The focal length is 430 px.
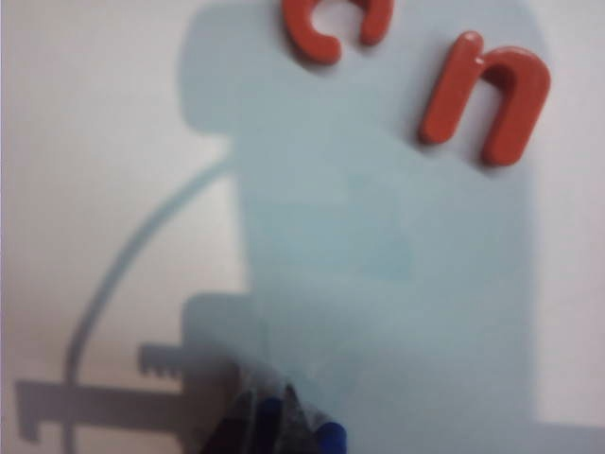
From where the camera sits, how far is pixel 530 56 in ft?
0.292

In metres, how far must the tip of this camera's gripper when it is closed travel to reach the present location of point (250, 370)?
0.017

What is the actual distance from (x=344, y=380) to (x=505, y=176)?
0.063 meters

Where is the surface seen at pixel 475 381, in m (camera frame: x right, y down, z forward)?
(0.041, 0.038, 0.106)

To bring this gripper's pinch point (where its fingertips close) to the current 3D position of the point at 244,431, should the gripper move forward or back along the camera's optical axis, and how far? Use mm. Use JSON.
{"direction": "back", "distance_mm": 18}

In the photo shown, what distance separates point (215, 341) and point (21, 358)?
0.185 feet

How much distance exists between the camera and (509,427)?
107 mm

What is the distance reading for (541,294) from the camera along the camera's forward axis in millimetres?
100

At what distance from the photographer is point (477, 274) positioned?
0.101 meters

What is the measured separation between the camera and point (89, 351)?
0.116 metres

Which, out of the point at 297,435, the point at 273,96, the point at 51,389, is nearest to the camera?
the point at 297,435

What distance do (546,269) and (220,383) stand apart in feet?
0.279

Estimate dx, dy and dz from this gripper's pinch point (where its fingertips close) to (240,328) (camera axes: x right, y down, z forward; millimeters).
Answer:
(-8, -11, 14)

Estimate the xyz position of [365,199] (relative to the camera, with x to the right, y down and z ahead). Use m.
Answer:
(0.014, -0.006, 0.101)

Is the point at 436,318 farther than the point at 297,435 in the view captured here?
Yes

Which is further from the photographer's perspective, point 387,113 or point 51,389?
point 51,389

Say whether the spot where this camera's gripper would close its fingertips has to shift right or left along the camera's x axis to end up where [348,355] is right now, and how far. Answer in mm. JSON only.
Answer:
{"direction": "right", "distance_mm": 19}

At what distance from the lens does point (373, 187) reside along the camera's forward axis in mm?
101

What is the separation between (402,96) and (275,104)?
0.095 ft

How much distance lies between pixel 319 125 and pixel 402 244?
1.35 inches

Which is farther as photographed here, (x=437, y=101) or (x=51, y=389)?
(x=51, y=389)

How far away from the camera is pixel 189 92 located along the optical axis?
0.102m

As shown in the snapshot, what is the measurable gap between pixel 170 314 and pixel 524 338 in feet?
0.287

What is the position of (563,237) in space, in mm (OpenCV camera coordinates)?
(58, 3, 98)

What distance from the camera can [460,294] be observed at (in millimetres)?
102

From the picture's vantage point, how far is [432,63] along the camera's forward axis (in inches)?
3.73

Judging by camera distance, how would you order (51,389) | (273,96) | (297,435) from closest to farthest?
1. (297,435)
2. (273,96)
3. (51,389)
